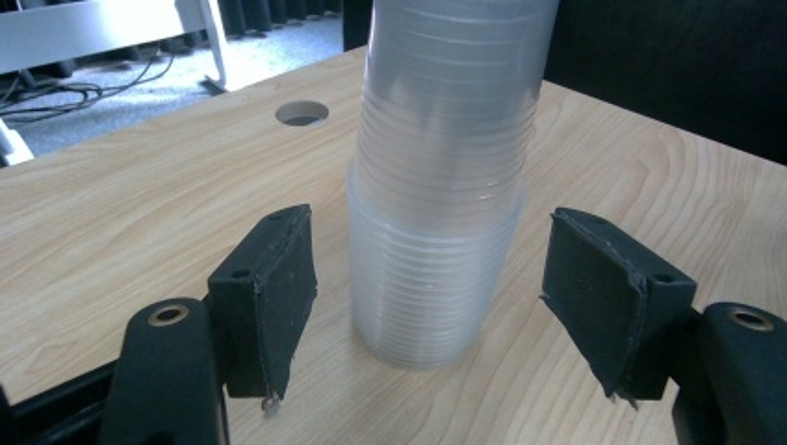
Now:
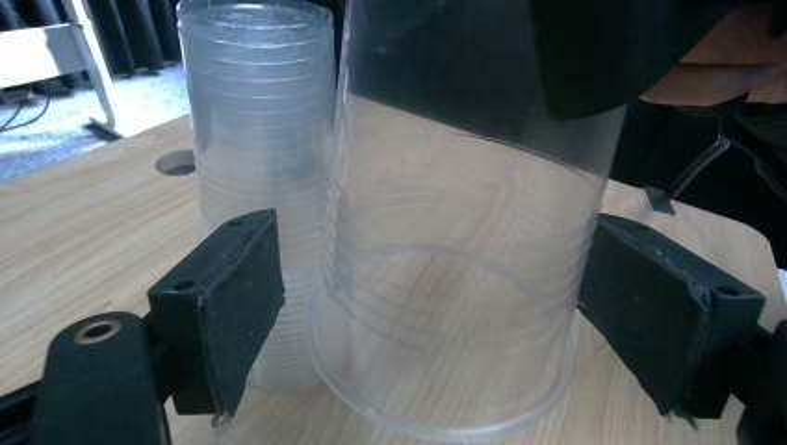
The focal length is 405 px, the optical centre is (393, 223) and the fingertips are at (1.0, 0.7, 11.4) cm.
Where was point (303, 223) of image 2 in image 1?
[475, 178]
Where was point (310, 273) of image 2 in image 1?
[473, 239]
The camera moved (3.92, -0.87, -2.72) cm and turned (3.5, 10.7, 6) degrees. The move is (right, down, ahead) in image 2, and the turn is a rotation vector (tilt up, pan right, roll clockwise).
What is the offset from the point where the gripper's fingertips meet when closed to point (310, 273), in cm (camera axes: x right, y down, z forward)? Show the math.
In image 1: (473, 239)
Lens distortion: small
With the camera's turn undone = (473, 239) rotated by (-3.5, -10.7, -6) degrees = (399, 259)
Shift in x = 399 − 310 = 89 px
Pixels from centre = 399 − 393 = 6 px
Depth = (focal length × move right − pixels from centre × move ahead) ÷ shift = (405 × 3.92 − 6 × (-2.72)) ÷ 89 = (1587.6 − (-16.32)) ÷ 89 = 1603.92 ÷ 89 = 18.0 cm
Right of the camera = (x − centre x) × depth ÷ focal length = (310 − 393) × 18.0 ÷ 405 = -3.7 cm
Down from the camera = (y − centre y) × depth ÷ focal length = (273 − 223) × 18.0 ÷ 405 = 2.2 cm
From the fingertips = (right, down, depth) − fingertips = (-3.7, 2.2, 18.0) − (1.0, 0.7, 11.4) = (-4.7, 1.5, 6.6) cm
Between the fingers? no
